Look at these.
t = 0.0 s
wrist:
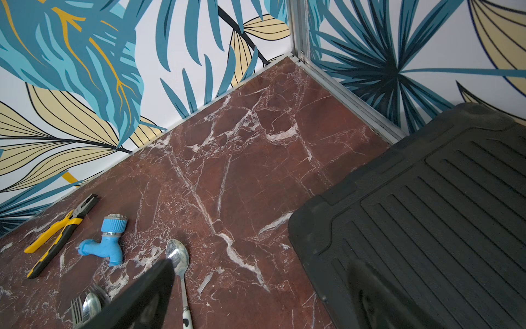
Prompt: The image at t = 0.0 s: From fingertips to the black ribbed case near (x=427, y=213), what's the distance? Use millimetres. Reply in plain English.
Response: 188 millimetres.

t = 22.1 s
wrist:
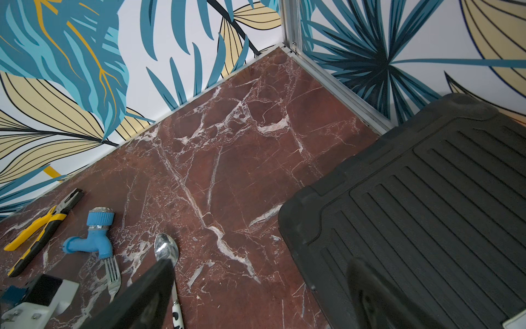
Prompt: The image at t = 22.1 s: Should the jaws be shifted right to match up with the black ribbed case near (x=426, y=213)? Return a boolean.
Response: True

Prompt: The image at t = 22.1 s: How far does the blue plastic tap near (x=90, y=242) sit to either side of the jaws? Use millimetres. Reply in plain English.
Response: Roughly 298 millimetres left for the blue plastic tap near (x=90, y=242).

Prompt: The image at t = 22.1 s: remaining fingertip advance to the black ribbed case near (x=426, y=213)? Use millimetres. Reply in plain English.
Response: Close to 77 millimetres.

